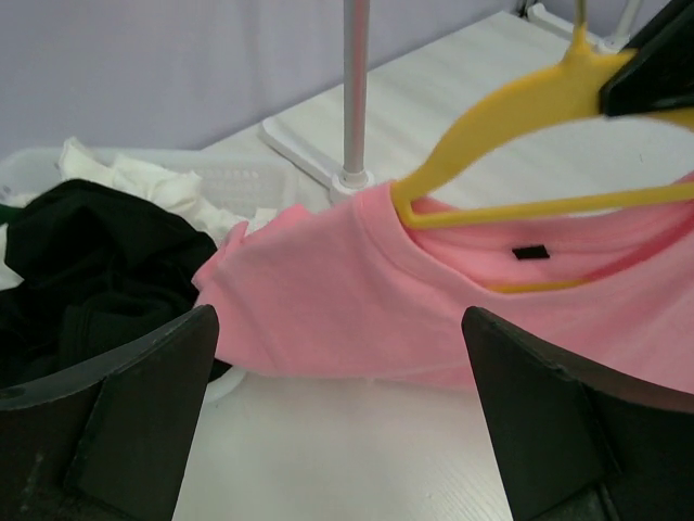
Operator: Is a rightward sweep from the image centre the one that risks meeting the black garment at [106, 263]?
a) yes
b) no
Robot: b
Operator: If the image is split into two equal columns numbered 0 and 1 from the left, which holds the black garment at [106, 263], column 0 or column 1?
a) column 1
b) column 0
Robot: b
